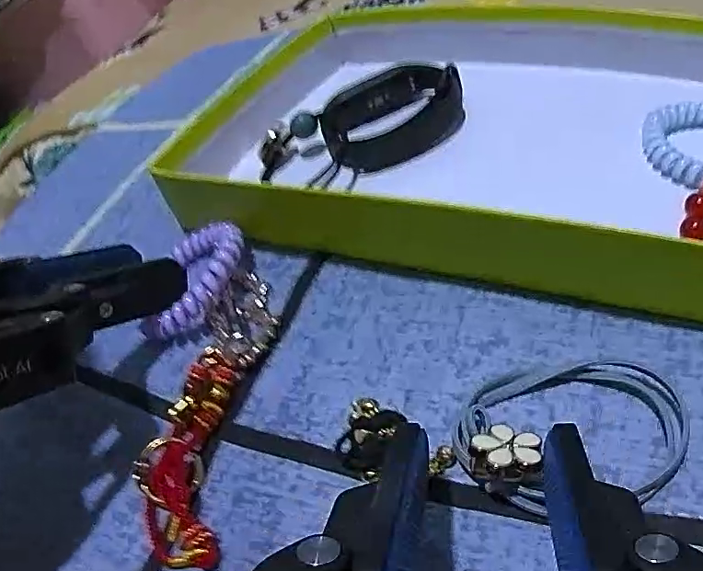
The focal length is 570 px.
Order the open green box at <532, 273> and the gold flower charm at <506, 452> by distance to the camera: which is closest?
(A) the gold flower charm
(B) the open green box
(A)
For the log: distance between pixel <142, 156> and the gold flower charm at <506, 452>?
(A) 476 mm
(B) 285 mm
(B)
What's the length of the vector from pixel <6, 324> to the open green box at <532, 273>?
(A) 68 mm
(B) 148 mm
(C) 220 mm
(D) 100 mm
(B)
